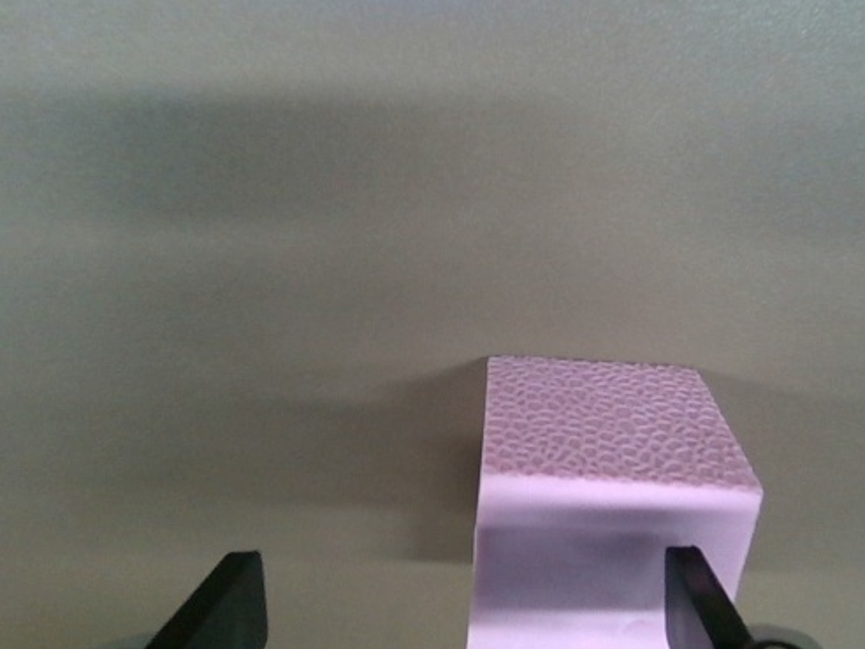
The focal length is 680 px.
**Question:** How far is the pink block at <603, 528> laterally from where the fingertips are (millimeters)? Digits only. Positive means right.
**Answer:** +30

**Question:** In the picture from the camera on the wrist, what's the up/down difference between the pink block at <603, 528> and the gripper's direction line (millimeters)? Digits only. Count down as positive.
**Answer:** -18

**Question:** Depth to the pink block at <603, 528>, please. (in millimeters) Digits only.
**Answer:** 138

